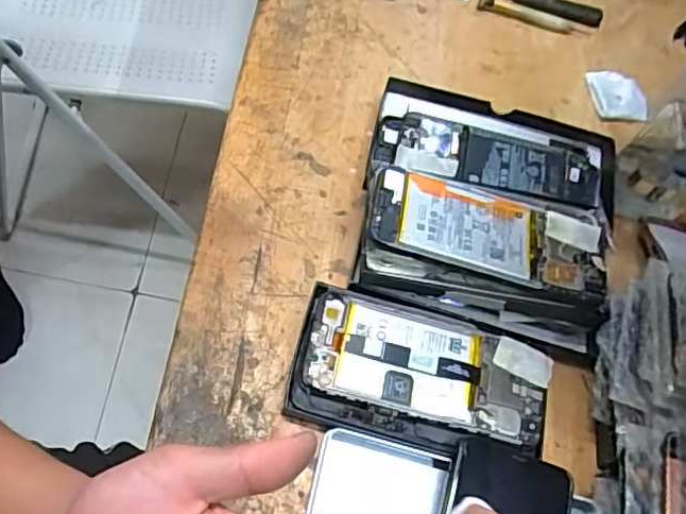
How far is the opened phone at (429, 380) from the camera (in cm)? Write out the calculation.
Opposite edges: (295, 351), (545, 413)
Real size across the line of sight ≈ 17.4 cm
Size in pixels = √((545 − 295)² + (413 − 351)²) = 258 px
Focal length ≈ 610 px
Depth = focal length × real size / size in pixels = 610 × 17.4 / 258 = 41.1 cm
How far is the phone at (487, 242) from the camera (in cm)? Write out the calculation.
Opposite edges: (368, 203), (606, 270)
Real size across the line of sight ≈ 17.4 cm
Size in pixels = √((606 − 368)² + (270 − 203)²) = 247 px
Depth = focal length × real size / size in pixels = 610 × 17.4 / 247 = 43.0 cm
